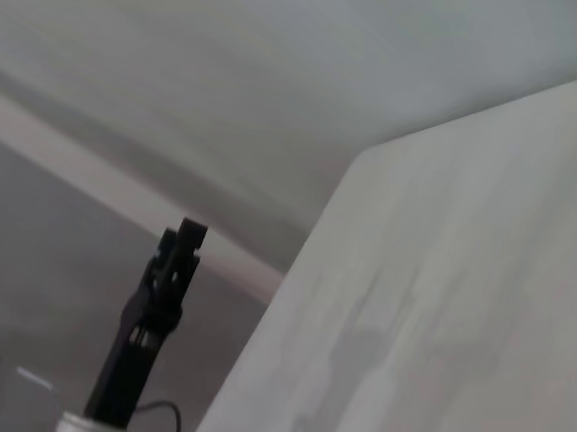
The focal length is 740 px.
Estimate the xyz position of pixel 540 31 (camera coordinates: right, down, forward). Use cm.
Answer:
(17.7, -13.0, 52.5)

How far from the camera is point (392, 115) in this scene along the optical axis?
2.469 feet

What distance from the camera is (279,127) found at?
0.943 metres

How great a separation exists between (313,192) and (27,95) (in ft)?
2.247

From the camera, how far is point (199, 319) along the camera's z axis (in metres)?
1.713

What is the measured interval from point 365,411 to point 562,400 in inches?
6.91

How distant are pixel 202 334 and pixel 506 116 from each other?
4.064ft

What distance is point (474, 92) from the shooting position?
0.640 meters

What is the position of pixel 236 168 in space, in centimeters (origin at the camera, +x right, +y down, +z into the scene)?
(-8.3, -7.6, 117.9)

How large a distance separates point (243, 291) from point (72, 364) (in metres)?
0.405

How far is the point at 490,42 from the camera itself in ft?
1.859

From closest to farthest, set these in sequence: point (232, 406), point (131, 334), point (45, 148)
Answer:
1. point (131, 334)
2. point (232, 406)
3. point (45, 148)

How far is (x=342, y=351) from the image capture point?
1.962 ft

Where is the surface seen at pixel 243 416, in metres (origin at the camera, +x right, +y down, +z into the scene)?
(-0.041, 0.186, 0.694)

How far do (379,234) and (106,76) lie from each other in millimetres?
608

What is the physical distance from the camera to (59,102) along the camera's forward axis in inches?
54.65

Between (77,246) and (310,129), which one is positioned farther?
(77,246)

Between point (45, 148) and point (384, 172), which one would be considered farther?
point (45, 148)

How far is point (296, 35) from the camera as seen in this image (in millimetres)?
709

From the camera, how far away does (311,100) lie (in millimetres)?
824

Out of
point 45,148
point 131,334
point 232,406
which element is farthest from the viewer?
point 45,148

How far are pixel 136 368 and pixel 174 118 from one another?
0.665m
